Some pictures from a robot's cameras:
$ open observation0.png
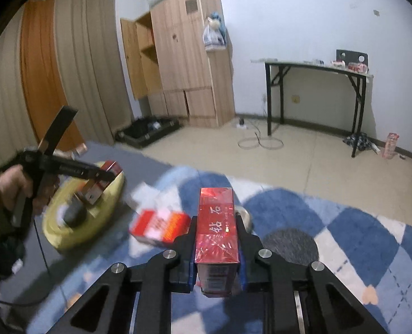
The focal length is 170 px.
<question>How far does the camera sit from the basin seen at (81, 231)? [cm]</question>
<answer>27.7</answer>
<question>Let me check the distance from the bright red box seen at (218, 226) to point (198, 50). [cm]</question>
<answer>180.2</answer>
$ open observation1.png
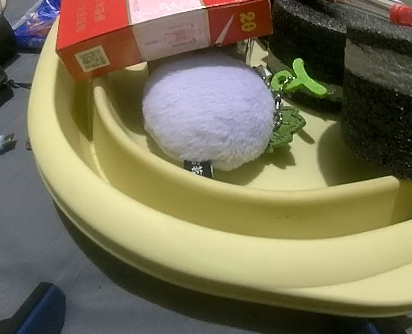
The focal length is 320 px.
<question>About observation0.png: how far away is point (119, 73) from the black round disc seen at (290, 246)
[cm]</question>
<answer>246.6</answer>
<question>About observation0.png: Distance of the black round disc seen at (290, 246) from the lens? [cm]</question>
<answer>14.1</answer>
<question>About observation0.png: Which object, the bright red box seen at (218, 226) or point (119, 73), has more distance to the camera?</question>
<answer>point (119, 73)</answer>
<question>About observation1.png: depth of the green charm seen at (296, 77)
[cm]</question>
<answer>13.7</answer>
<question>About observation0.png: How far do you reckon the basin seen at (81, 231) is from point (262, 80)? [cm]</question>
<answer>196.4</answer>
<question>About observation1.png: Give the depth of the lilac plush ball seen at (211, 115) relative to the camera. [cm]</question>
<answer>12.1</answer>
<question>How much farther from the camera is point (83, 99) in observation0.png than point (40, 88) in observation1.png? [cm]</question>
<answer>143.8</answer>
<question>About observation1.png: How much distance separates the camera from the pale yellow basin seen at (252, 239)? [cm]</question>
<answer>7.9</answer>
